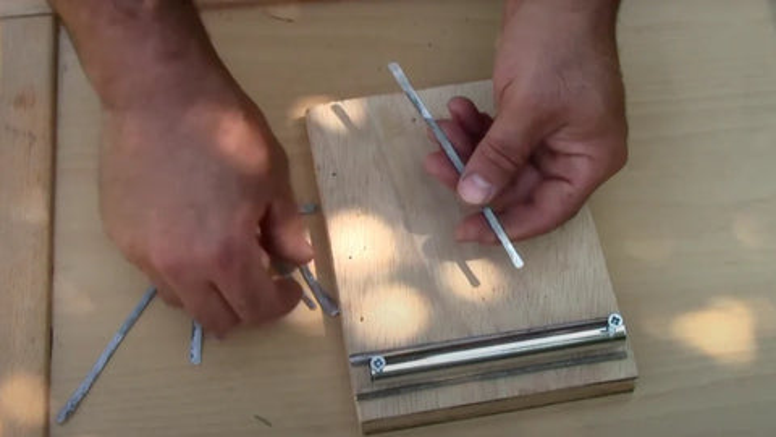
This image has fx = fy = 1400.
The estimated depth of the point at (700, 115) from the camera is 87 centimeters.
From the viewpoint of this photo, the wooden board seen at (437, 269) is 80 centimeters away.
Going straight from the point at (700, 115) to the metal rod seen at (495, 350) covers 21 centimeters.
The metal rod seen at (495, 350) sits 77 centimeters from the camera.
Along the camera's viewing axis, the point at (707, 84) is 88 centimeters out.
